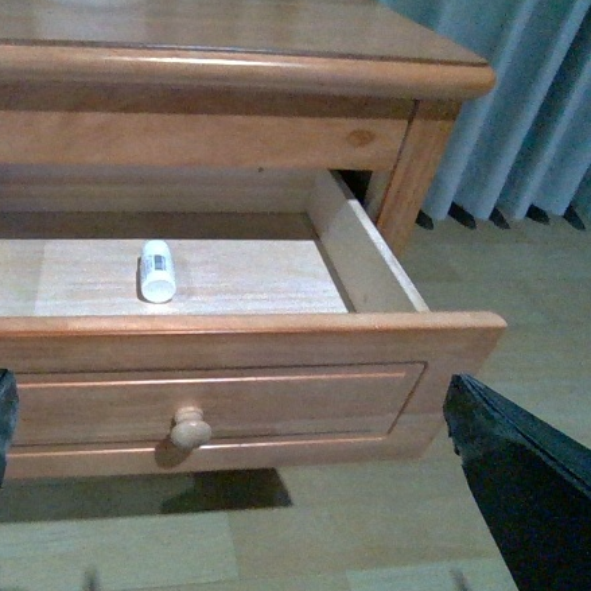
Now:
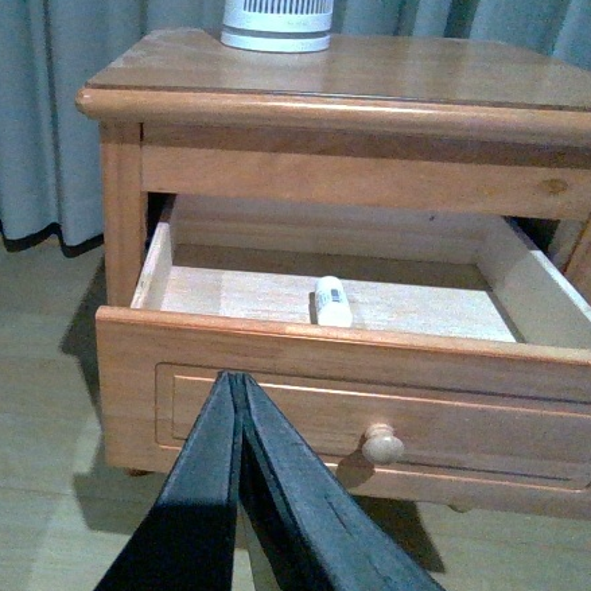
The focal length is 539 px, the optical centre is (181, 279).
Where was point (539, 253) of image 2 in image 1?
[355, 203]
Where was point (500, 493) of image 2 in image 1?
[313, 452]
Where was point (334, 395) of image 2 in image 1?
[135, 385]
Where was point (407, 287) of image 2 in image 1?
[238, 243]
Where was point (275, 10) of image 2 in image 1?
out of view
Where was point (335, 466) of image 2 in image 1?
[153, 450]
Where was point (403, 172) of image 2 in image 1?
[213, 129]
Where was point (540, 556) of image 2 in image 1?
[375, 476]
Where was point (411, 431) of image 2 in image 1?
[220, 409]
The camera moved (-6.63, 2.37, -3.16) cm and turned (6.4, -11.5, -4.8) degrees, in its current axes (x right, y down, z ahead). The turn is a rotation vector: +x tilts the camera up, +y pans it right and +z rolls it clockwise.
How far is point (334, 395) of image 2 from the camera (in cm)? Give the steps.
Same point in image 1: (135, 385)
Lens distortion: small
Without the rotation = (135, 385) rotated by (-6.4, 11.5, 4.8) degrees = (232, 450)
Shift in x = 232 - 334 = -102 px
Pixels from centre = 232 - 181 = 51 px
Depth = (focal length * move right - pixels from centre * move ahead) / shift = (539 * (-6.63) - 51 * (-3.16)) / (-102) = (-3573.57 - (-161.16)) / (-102) = -3412.41 / (-102) = 33.5 cm
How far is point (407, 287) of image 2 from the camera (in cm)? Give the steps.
Same point in image 1: (238, 243)
Lens distortion: small
Without the rotation = (238, 243) rotated by (-6.4, 11.5, 4.8) degrees = (352, 313)
Shift in x = 352 - 407 = -55 px
Pixels from centre = 352 - 181 = 171 px
Depth = (focal length * move right - pixels from centre * move ahead) / shift = (539 * (-6.63) - 171 * (-3.16)) / (-55) = (-3573.57 - (-540.36)) / (-55) = -3033.21 / (-55) = 55.1 cm
